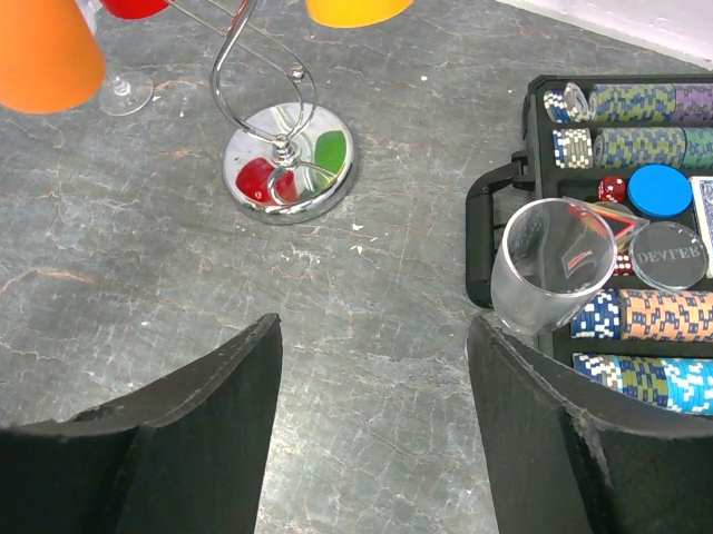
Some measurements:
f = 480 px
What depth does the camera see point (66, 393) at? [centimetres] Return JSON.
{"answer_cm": 46.2}
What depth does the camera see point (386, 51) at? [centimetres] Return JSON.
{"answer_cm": 57.4}
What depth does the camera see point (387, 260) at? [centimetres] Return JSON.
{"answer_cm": 46.7}
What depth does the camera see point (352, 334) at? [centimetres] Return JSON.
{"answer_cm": 44.3}
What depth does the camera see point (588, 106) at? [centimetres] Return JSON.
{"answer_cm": 45.1}
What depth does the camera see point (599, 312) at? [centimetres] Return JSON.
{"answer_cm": 35.2}
